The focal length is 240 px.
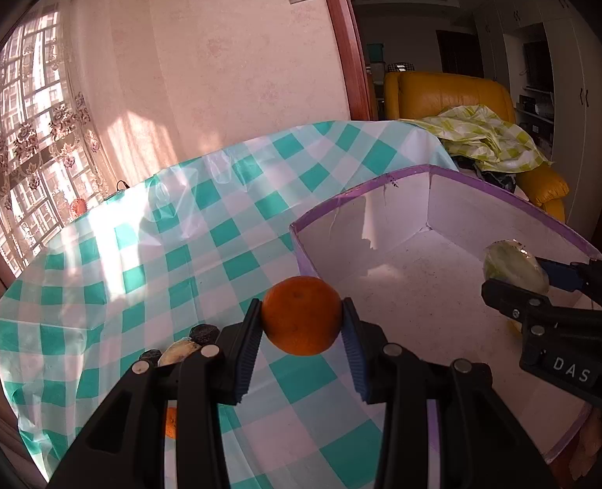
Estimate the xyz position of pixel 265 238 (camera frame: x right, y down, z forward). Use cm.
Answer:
(-6.7, -1.1, 45.2)

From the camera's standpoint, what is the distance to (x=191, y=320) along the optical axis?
1.046 ft

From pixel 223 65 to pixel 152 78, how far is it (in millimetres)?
370

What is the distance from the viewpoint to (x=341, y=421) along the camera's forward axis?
18.0 cm

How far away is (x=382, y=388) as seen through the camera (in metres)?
0.061

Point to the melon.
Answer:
(515, 269)

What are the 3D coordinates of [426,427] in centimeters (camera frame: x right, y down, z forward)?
(3.1, 4.6, 4.1)

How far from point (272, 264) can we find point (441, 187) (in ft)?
0.959

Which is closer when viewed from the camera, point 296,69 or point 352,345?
point 352,345

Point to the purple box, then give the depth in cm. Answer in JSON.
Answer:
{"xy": [382, 183], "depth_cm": 30.1}

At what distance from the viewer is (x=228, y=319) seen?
1.023 ft

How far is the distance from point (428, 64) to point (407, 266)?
4939 mm

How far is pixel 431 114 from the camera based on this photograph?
1.015 metres

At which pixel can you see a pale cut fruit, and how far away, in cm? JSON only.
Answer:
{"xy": [179, 351], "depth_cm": 23.3}

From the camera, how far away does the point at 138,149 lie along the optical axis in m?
0.769

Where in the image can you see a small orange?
[170, 423]

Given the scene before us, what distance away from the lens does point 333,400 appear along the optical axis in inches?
7.83

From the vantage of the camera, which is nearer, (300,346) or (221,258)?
(300,346)

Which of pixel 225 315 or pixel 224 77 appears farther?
pixel 224 77

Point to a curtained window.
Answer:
(31,146)

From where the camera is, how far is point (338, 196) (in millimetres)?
273

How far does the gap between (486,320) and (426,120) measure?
0.967 meters
